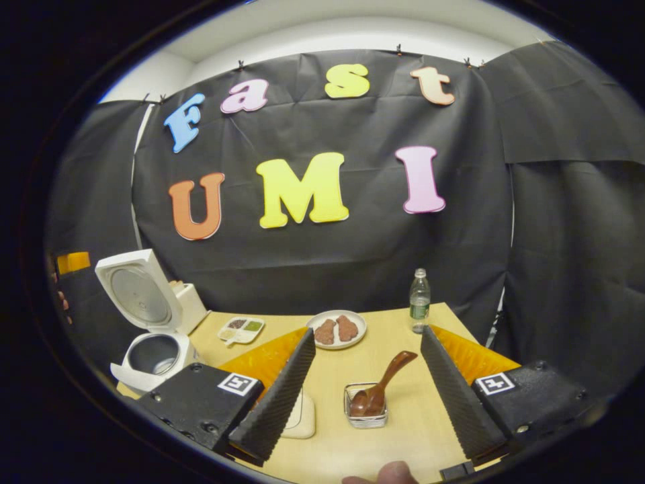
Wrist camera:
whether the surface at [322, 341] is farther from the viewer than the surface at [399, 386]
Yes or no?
Yes.

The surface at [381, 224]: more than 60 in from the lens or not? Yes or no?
No.

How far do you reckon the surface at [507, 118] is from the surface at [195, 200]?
I get 59.9 in.

